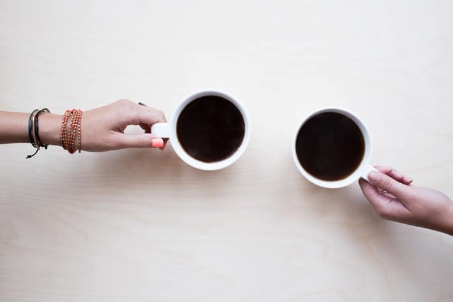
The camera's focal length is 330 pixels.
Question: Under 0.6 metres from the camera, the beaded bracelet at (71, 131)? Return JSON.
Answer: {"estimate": true}

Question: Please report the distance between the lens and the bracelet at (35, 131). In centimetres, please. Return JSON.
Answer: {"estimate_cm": 38.9}

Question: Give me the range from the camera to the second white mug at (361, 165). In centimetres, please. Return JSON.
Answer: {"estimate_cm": 39.8}

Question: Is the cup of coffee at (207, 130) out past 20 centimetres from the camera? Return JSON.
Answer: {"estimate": true}

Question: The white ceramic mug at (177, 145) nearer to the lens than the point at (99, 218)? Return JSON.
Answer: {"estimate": true}

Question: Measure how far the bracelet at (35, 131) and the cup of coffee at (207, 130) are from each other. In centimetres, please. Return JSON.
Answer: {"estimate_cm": 20.2}

